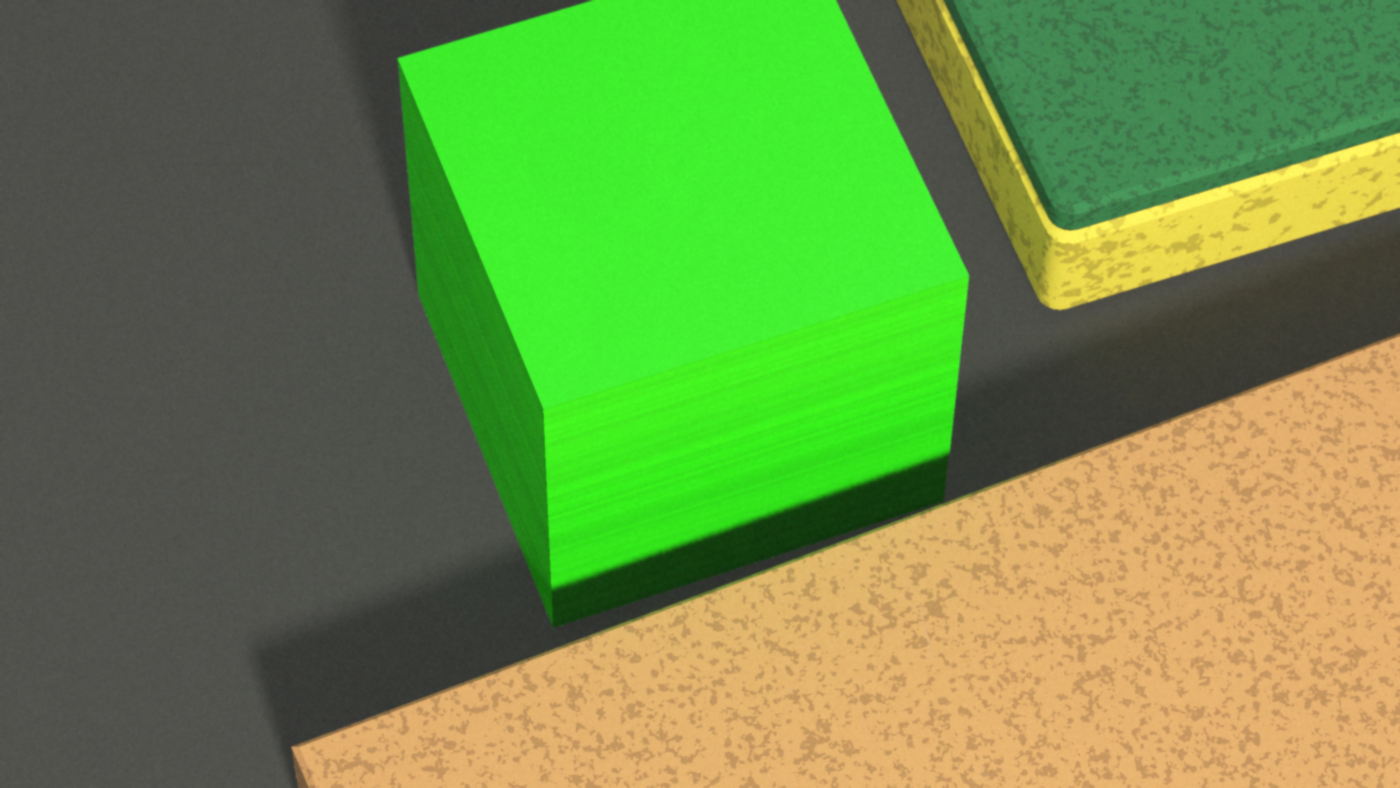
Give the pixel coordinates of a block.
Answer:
(681, 287)

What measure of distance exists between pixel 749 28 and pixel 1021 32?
5.2cm

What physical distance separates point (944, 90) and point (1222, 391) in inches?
2.36

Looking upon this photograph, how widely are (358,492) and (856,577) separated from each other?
0.244 feet

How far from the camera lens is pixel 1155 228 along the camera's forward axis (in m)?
0.591

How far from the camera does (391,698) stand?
0.571 m

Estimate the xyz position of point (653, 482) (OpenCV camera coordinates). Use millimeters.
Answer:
(-6, 11, 554)

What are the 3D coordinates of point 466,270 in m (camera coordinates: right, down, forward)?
(-0.030, -0.016, 0.554)

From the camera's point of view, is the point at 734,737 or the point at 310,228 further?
the point at 310,228

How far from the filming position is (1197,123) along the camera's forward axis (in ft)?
1.927

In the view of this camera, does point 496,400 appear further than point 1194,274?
No

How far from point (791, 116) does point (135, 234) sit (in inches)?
4.22

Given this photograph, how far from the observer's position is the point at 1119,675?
0.547m

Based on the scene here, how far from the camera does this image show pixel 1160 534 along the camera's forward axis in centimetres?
55.7

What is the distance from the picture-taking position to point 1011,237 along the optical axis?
606 millimetres

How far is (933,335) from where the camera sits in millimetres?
548

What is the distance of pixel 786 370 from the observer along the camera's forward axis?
54.2 centimetres
